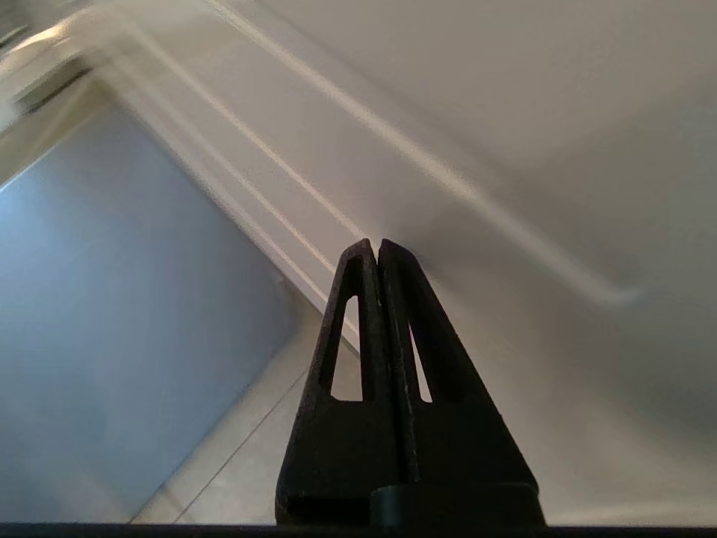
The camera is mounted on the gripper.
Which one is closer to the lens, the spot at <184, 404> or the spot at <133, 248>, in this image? The spot at <133, 248>.
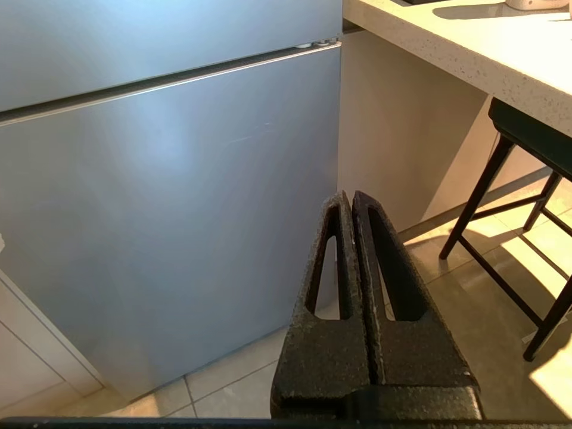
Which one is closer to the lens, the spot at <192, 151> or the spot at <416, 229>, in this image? The spot at <192, 151>.
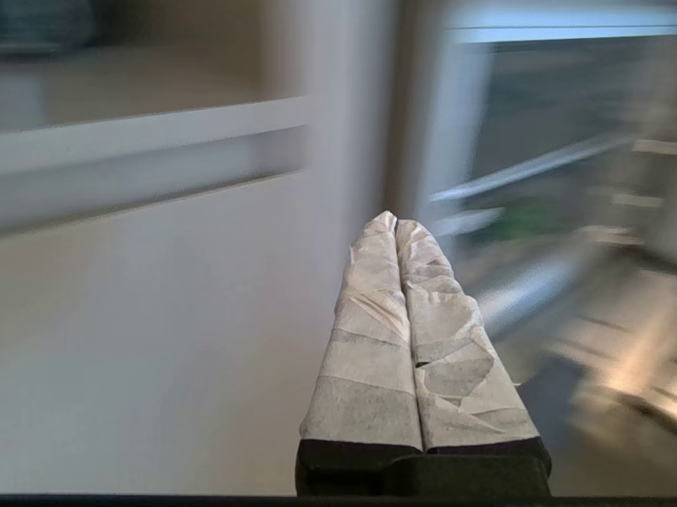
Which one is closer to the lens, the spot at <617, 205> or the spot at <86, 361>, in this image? The spot at <86, 361>.
